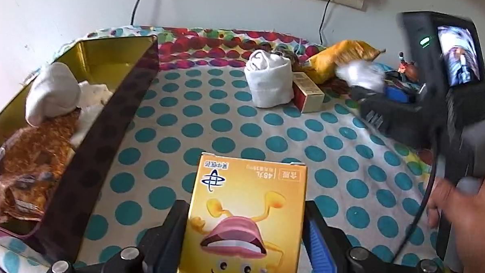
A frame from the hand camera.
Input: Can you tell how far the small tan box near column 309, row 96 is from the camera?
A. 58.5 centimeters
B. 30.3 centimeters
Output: B. 30.3 centimeters
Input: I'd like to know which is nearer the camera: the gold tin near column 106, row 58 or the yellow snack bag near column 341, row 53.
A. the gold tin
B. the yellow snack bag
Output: B. the yellow snack bag
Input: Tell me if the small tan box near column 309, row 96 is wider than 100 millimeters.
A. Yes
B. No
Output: B. No
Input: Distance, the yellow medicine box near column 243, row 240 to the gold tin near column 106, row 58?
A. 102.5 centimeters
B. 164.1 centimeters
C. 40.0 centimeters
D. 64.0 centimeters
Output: C. 40.0 centimeters
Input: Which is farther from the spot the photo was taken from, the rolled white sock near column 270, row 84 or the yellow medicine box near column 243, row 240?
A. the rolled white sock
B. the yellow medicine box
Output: A. the rolled white sock
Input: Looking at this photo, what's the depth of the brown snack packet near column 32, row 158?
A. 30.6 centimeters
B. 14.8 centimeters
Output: B. 14.8 centimeters
